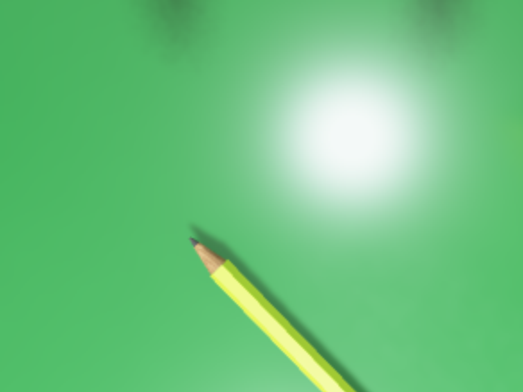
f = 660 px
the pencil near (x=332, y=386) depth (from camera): 20.7cm
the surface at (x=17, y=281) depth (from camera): 21.5cm
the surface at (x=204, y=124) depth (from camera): 20.8cm
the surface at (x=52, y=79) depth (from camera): 20.9cm
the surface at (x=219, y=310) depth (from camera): 21.4cm
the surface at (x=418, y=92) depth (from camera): 20.5cm
